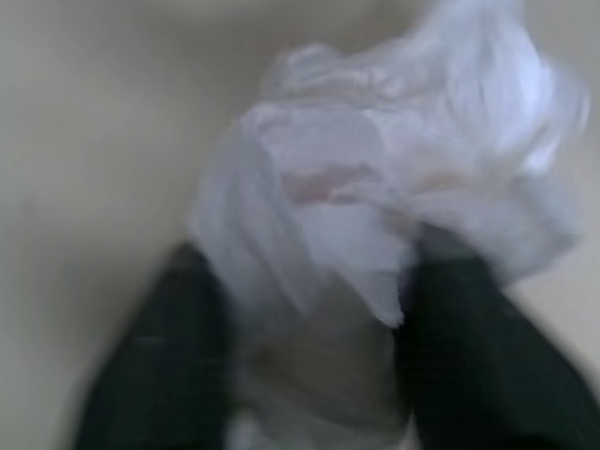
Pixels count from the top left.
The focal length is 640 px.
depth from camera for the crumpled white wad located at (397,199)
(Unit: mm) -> Looks like 84 mm.
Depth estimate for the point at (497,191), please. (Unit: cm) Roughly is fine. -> The camera is 9 cm from the point at (497,191).
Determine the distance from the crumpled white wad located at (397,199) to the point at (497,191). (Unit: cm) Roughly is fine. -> Close to 2 cm.
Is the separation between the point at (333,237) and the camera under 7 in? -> Yep
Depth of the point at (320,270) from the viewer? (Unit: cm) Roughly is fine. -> 8 cm, roughly.
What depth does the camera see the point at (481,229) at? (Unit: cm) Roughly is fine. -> Estimated at 9 cm.
